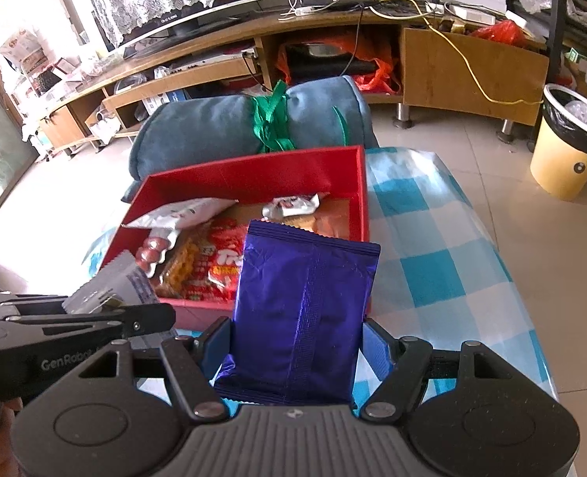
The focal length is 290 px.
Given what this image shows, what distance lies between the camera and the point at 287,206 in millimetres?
292

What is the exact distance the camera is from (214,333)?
112mm

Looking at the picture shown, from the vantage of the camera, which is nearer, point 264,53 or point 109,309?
point 109,309

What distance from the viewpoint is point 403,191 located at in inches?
12.98

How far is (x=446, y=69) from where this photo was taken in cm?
59.7

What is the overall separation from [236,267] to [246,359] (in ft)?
0.54

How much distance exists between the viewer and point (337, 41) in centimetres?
70.3

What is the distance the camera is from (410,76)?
657 mm

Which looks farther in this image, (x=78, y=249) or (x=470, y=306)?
(x=78, y=249)

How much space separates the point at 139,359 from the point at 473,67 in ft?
2.81

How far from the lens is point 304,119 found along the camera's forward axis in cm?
38.8

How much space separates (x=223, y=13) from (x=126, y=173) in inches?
30.60

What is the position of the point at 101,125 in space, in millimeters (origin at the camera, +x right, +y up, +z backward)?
(-886, 536, -1066)

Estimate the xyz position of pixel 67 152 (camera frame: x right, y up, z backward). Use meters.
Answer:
(-1.430, 0.575, -1.386)

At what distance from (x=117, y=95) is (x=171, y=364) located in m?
1.20

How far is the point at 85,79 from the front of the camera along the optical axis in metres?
0.96

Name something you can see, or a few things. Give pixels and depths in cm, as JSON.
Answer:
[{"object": "blue-and-white checked tablecloth", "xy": [440, 258], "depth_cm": 27.0}, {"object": "red box", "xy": [253, 171], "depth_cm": 33.6}, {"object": "wide purple foil packet", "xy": [304, 305], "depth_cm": 13.5}]

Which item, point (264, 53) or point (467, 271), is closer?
point (467, 271)
